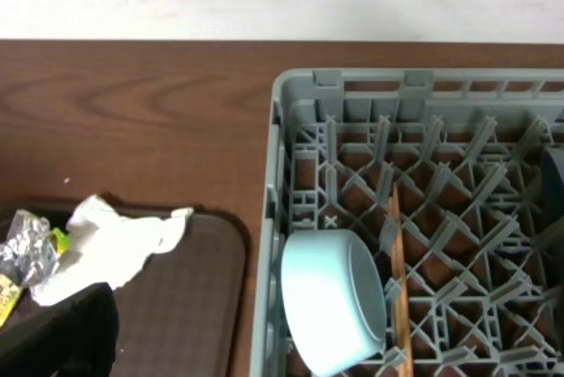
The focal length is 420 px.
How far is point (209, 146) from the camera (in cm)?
50.9
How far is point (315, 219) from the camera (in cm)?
44.6
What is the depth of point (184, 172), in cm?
49.1
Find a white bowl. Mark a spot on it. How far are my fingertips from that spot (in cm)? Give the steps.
Where the fingertips would meet: at (339, 317), depth ≈ 9.5 cm
White bowl: at (334, 294), depth ≈ 30.6 cm
Forward = object depth - fingertip depth = 30.6 - 9.5 = 21.1 cm
Right of the fingertips ≈ -0.4 cm
Down from the fingertips ≈ 6.1 cm
Straight-line distance = sqrt(forward^2 + right^2 + down^2) = sqrt(21.1^2 + (-0.4)^2 + 6.1^2) = 22.0 cm
